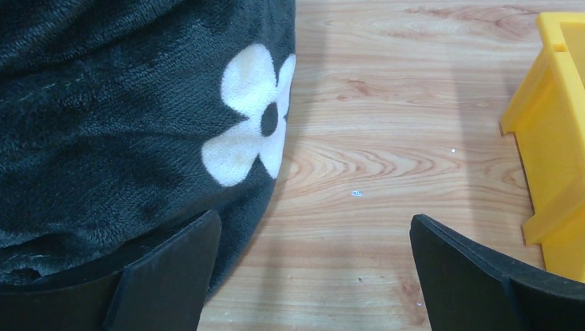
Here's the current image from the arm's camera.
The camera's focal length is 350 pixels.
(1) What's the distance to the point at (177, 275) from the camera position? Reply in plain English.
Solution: About 0.115 meters.
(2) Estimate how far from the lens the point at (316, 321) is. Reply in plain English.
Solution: The camera is 0.204 meters from the point at (316, 321).
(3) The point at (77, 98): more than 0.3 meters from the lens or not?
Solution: nope
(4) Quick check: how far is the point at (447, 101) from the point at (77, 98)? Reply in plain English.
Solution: I get 0.259 meters.
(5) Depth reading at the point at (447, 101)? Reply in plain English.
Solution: Close to 0.282 meters.
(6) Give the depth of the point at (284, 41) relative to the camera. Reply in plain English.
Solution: The point at (284, 41) sits about 0.223 meters away.
